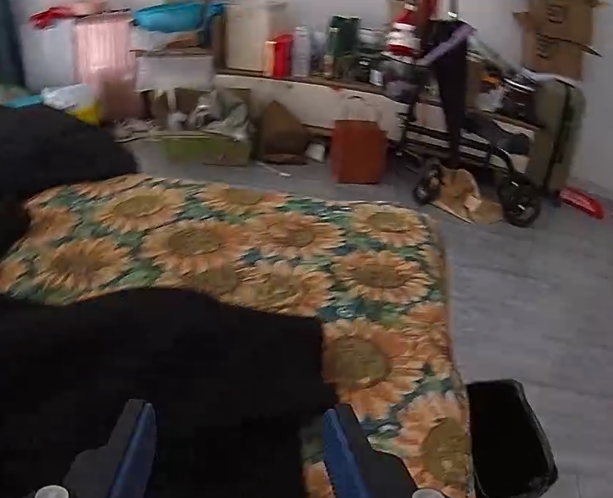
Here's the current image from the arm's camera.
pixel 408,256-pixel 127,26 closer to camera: Pixel 408,256.
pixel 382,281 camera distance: 1.1 feet.
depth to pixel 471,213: 6.2 feet.
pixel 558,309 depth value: 4.8 feet.
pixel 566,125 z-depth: 6.5 feet.
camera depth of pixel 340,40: 6.7 feet.
